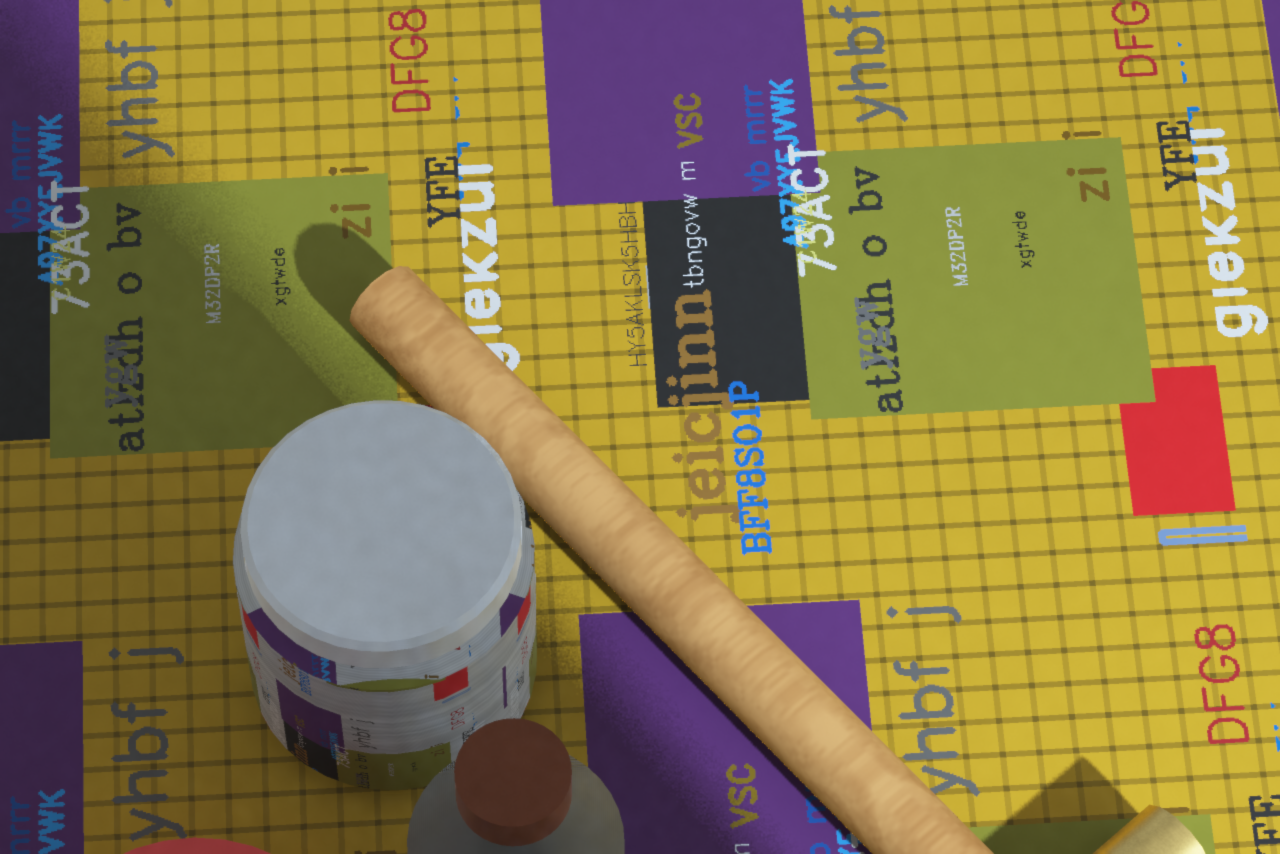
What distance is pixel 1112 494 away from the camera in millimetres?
1348

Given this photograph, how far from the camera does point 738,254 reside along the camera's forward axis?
4.545 ft

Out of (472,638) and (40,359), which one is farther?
(40,359)

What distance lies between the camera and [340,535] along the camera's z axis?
1.232 m

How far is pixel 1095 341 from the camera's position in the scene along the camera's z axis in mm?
1372

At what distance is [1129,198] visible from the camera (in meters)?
1.396

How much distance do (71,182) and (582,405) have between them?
7.01 inches

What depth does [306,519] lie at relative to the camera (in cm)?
123.4

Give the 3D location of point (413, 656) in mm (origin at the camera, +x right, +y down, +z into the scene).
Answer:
(-62, 63, 1223)

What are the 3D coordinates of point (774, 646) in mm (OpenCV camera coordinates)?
(39, 64, 1297)

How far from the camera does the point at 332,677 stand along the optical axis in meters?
1.232

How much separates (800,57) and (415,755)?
281 mm

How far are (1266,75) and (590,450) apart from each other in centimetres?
25.9

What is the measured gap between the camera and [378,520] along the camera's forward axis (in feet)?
4.048

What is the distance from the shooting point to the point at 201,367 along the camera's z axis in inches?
53.74

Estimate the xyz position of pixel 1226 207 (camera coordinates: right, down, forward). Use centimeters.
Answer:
(18.3, -6.9, 139.5)

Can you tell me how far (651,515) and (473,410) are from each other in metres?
0.063

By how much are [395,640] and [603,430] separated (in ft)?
0.526

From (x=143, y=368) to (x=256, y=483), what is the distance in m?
0.138

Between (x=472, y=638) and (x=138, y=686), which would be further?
(x=138, y=686)

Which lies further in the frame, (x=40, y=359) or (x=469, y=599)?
(x=40, y=359)
